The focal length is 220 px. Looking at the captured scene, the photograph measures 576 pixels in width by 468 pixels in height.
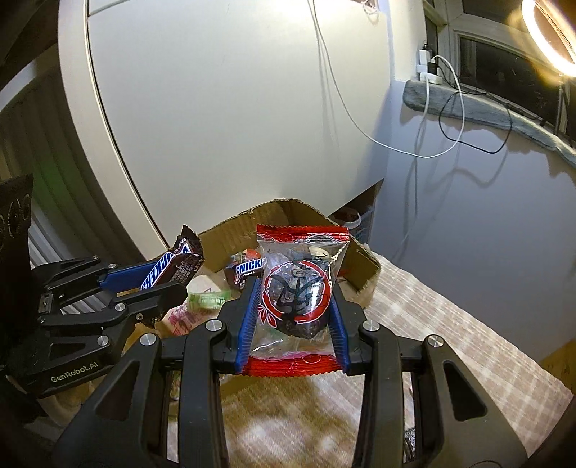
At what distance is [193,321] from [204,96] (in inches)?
10.63

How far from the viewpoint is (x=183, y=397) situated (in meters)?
0.04

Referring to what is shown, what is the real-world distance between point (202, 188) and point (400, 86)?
1.790 ft

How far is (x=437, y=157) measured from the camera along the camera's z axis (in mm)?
478

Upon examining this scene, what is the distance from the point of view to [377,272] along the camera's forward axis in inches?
7.33

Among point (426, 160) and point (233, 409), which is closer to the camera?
point (233, 409)

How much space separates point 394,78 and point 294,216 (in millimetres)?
492

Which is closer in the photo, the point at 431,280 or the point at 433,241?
the point at 433,241

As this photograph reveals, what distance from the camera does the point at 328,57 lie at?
1.040 ft

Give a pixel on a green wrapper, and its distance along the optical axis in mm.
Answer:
(209, 299), 201 mm

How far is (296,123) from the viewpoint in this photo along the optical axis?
0.36 metres

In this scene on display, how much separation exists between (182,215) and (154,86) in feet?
0.62

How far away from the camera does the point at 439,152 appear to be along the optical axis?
0.47m

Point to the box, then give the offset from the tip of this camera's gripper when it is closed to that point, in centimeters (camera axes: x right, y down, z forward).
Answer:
[281, 212], offset (-1.2, -5.6, 17.7)

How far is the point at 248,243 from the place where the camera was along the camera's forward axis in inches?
11.76

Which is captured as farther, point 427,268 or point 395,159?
point 427,268

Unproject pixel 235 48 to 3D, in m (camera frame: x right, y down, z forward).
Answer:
(-0.073, -0.245, 0.225)

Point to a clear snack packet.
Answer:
[299,288]

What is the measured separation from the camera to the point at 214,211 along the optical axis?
0.34m

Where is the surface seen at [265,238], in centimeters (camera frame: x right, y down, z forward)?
(-1.4, 0.7, 13.2)
